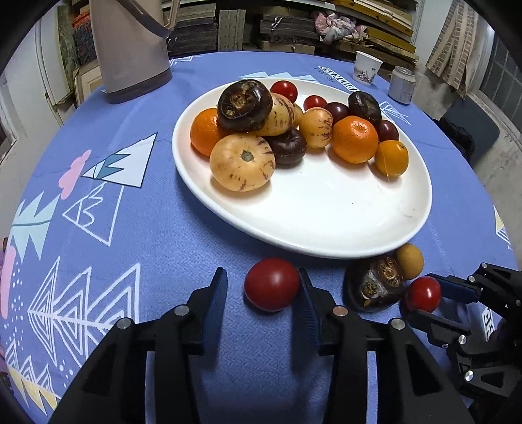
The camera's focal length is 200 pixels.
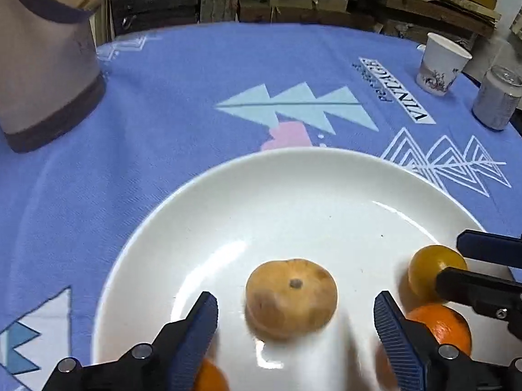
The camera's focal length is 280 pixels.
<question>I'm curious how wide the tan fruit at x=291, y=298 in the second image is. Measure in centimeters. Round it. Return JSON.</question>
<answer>{"estimate_cm": 4}</answer>
